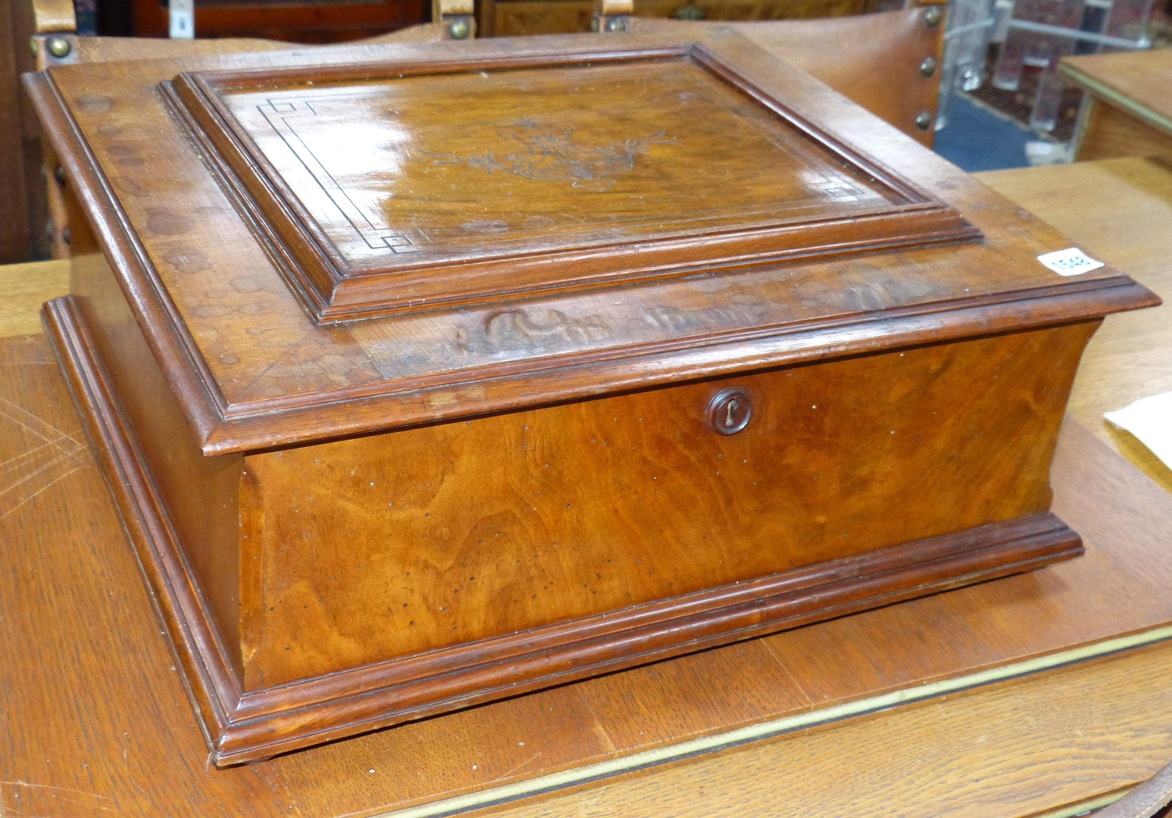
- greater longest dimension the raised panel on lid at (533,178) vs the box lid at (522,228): the box lid
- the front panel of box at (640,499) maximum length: 44.9 cm
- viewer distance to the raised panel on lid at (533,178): 117.5 cm
